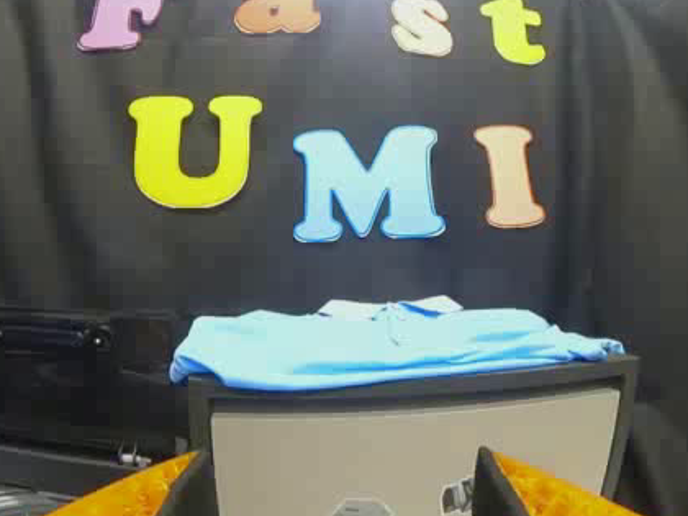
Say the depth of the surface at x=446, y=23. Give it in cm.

About 130.3 centimeters

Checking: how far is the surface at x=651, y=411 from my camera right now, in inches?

About 38.9 inches

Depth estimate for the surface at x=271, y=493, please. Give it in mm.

About 384 millimeters

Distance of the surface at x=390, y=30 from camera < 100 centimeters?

No

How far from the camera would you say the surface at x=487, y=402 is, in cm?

About 40.1 centimeters

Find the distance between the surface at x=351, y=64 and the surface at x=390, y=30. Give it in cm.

About 16.6 centimeters

